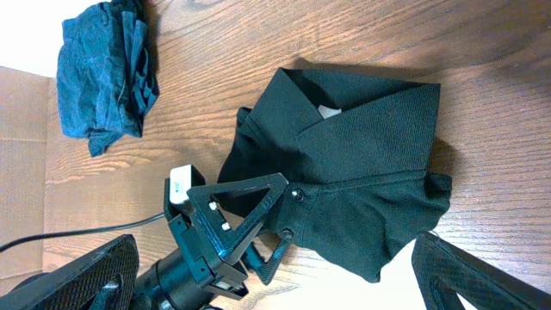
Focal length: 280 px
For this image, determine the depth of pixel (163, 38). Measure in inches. It's 19.5 inches away.
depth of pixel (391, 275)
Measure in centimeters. 25.2 centimeters or so.
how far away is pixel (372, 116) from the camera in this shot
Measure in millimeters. Approximately 226 millimeters.
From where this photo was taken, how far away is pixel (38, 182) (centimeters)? It's 84.3 centimeters away.
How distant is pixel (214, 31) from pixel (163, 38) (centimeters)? approx 13.9 centimeters
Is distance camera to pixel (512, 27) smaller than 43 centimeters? Yep.
